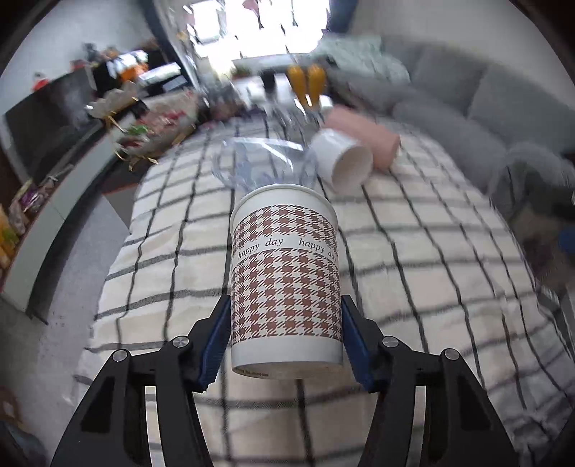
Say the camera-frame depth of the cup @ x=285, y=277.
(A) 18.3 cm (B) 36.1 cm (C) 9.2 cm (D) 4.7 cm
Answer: (C) 9.2 cm
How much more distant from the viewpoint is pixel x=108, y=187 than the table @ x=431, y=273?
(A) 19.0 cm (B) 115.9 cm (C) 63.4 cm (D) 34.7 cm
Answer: (D) 34.7 cm
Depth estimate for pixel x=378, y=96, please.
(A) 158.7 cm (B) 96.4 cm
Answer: (B) 96.4 cm
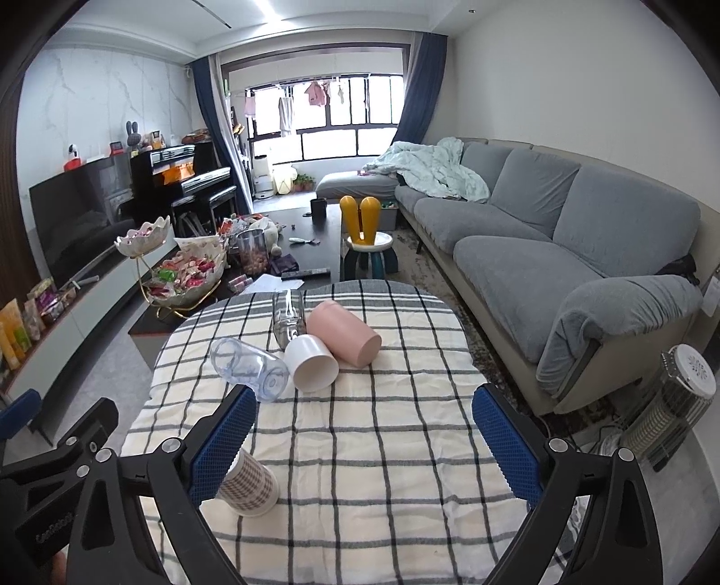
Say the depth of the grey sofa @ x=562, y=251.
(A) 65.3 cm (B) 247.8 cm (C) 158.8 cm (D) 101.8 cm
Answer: (D) 101.8 cm
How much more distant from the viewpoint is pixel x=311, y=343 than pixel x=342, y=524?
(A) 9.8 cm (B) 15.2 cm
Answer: (B) 15.2 cm
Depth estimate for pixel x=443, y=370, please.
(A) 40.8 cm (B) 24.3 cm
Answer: (A) 40.8 cm
